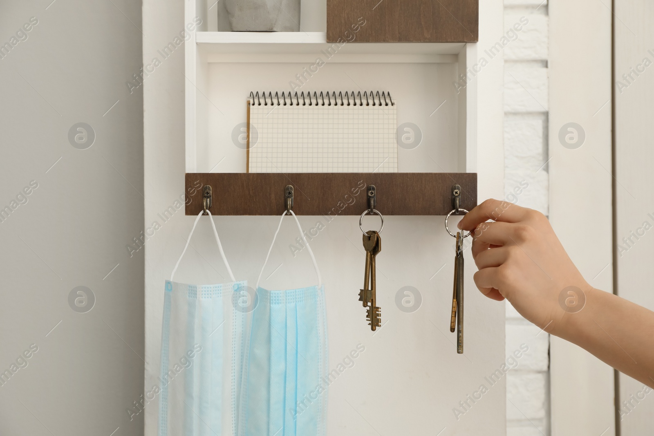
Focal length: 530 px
Q1. If you stretched a string from the brass key at (460, 293) straight to the dark wood hanger board at (329, 192), how long would it be?
A1. Roughly 16 cm in a straight line.

Q2. Camera-to-hanging keys at (457, 272) range?
A2. 53 cm.

Q3. What depth does the camera see the brass key at (460, 293) at?
A3. The depth is 52 cm.

Q4. distance from camera to the dark wood hanger board at (329, 192)?
A4. Depth: 51 cm.

